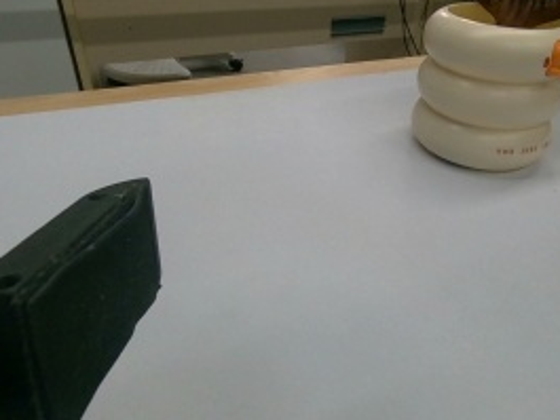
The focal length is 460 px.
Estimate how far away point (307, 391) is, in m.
0.176
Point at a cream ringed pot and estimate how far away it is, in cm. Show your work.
Location: (495, 66)
Opposite edges: (478, 166), (505, 27)
Size in the image = √((505 - 478)² + (166 - 27)²) = 142 px
Real size ≈ 9.2 cm
Distance = focal length × real size / size in the image = 460 × 9.2 / 142 = 29.8 cm
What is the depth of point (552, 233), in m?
0.267
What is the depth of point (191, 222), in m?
0.262
